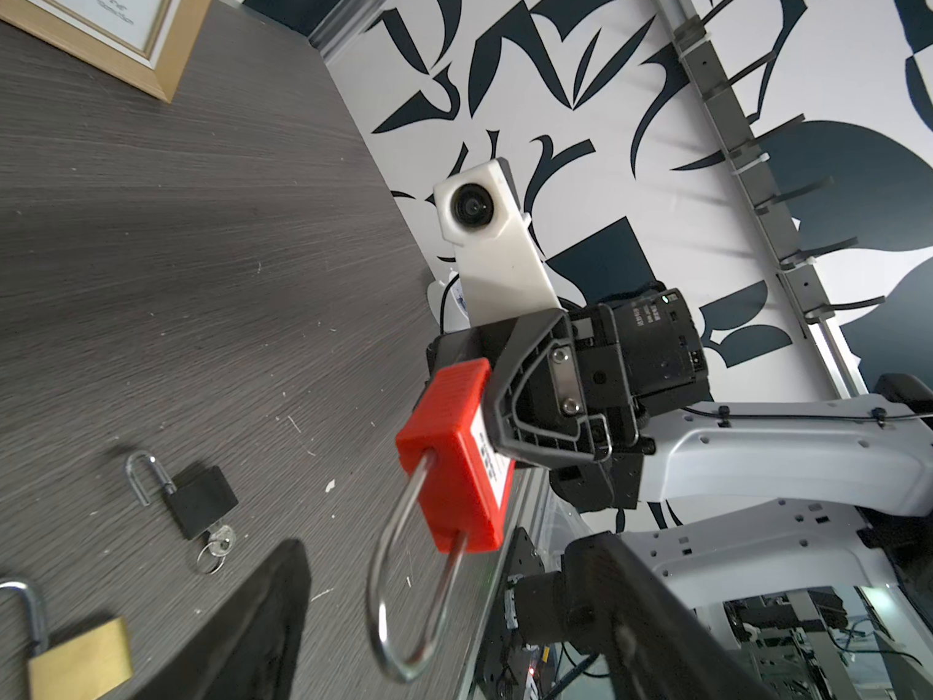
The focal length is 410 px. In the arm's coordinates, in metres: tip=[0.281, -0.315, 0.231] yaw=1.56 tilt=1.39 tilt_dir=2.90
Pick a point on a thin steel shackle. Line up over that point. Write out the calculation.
Thin steel shackle: pixel (8, 584)
Going straight down, the gripper lands at: (72, 681)
Offset right in the picture ≈ -0.040 m
Offset up in the picture ≈ 0.028 m
Picture right, in the arm's axes = (cos(yaw), sin(yaw)) = (cos(1.56), sin(1.56)) = (0.011, 1.000)
Picture up, in the arm's axes = (-sin(yaw), cos(yaw)) = (-1.000, 0.011)
Move = offset right × picture right + offset up × picture up = -0.040 × (0.011, 1.000) + 0.028 × (-1.000, 0.011) = (-0.028, -0.040) m
Target = tip + move = (0.281, -0.315) + (-0.028, -0.040) = (0.253, -0.355) m
Distance to move = √((-0.028)² + (-0.040)²) = 0.049 m
Lined up before moving (within 0.02 m)? 0.049 ≥ 0.02, so no
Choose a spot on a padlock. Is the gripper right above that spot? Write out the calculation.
Padlock: pixel (74, 671)
Going straight down, the gripper lands at: (72, 681)
Offset right in the picture ≈ -0.001 m
Offset up in the picture ≈ 0.003 m
Picture right, in the arm's axes = (cos(yaw), sin(yaw)) = (cos(1.56), sin(1.56)) = (0.011, 1.000)
Picture up, in the arm's axes = (-sin(yaw), cos(yaw)) = (-1.000, 0.011)
Move = offset right × picture right + offset up × picture up = -0.001 × (0.011, 1.000) + 0.003 × (-1.000, 0.011) = (-0.003, -0.001) m
Target = tip + move = (0.281, -0.315) + (-0.003, -0.001) = (0.278, -0.316) m
Distance to move = √((-0.003)² + (-0.001)²) = 0.003 m
Lined up (within 0.02 m)? 0.003 < 0.02, so yes
